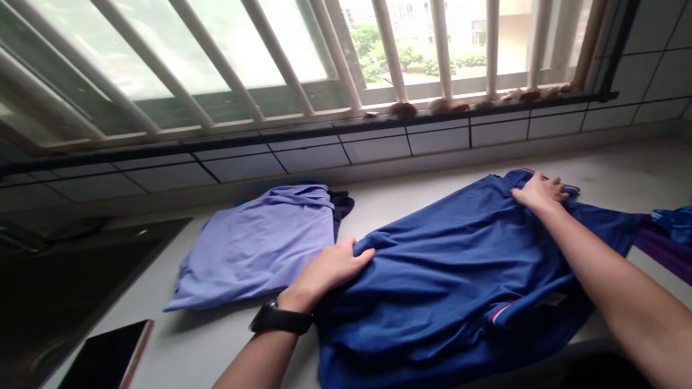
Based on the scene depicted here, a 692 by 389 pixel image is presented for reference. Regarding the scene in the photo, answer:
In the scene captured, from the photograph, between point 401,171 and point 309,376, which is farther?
point 401,171

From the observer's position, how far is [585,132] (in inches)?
22.73

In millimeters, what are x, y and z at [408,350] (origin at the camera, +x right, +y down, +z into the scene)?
(72, 238, 327)

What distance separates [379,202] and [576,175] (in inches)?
19.04

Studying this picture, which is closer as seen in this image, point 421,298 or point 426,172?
point 421,298

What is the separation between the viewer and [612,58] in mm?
434

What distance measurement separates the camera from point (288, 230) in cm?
58.1

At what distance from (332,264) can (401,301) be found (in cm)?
11.4

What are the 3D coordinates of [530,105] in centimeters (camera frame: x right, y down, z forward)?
(40.6, -27.2, 54.0)

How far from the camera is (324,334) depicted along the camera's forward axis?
0.40 metres

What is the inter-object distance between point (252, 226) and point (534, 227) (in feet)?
1.70

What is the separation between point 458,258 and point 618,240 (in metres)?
0.27

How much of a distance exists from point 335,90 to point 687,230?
27.94 inches

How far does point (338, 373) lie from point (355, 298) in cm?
10.2

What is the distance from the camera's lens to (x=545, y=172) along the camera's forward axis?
1.858ft

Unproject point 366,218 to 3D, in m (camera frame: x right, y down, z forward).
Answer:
(0.050, 0.077, 0.695)

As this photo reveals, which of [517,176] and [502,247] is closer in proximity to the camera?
[502,247]

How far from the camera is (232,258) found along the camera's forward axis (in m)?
0.55

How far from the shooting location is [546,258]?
36.0cm

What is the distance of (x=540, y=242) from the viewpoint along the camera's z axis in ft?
1.30

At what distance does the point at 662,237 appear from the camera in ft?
1.04
